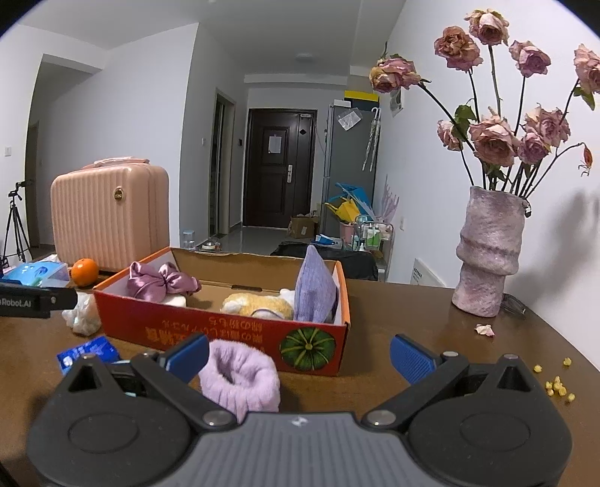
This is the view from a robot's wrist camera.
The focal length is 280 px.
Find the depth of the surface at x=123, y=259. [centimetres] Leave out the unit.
49.5
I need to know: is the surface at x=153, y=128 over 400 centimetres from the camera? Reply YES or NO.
NO
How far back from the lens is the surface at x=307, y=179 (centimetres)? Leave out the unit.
457.9
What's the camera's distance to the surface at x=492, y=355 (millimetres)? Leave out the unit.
336
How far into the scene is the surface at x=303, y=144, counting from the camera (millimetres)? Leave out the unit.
4379
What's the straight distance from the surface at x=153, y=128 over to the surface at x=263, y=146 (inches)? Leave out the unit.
92.7
